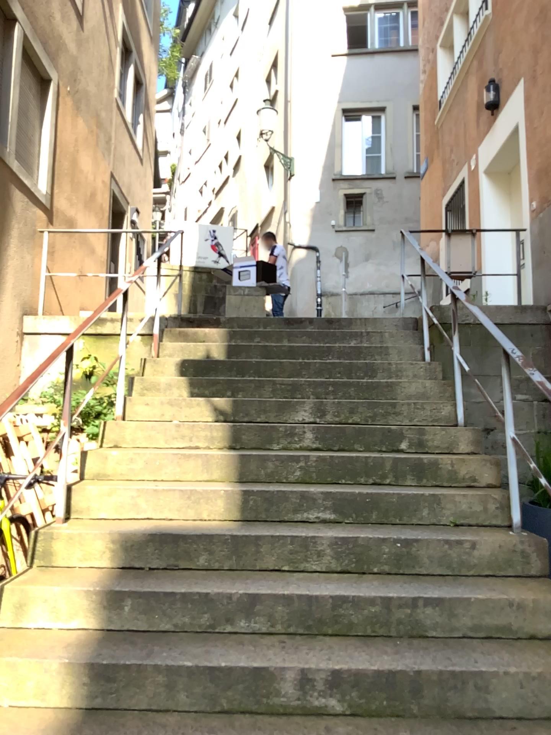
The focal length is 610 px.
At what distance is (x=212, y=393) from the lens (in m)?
4.34

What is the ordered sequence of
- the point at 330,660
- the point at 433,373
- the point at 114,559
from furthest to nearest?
1. the point at 433,373
2. the point at 114,559
3. the point at 330,660

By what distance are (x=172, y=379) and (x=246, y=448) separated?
122cm

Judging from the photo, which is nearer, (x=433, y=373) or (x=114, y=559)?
(x=114, y=559)

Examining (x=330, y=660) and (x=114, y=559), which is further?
(x=114, y=559)

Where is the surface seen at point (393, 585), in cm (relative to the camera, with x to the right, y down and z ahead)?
(50, 95, 262)

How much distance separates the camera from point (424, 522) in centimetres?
301

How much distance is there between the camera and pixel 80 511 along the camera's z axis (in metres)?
3.11

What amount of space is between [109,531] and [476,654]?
1.71 metres

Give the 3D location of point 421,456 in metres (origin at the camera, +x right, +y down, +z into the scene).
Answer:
(0.84, 0.53, 3.53)

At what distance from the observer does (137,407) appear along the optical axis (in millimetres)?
4152

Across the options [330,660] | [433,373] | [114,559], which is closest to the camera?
[330,660]

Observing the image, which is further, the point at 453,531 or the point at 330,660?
the point at 453,531

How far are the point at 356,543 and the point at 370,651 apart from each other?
25.4 inches

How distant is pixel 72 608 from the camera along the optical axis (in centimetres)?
251

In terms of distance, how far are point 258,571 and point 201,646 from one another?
510 millimetres

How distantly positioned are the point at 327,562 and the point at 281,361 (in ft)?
7.64

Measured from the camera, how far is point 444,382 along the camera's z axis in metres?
4.54

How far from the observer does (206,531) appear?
2955mm

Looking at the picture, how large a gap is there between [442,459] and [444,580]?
948 millimetres

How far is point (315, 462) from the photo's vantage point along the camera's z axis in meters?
3.45

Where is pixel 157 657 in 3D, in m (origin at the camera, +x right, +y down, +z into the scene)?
(-0.43, 1.06, 2.21)

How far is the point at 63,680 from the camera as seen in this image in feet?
7.11
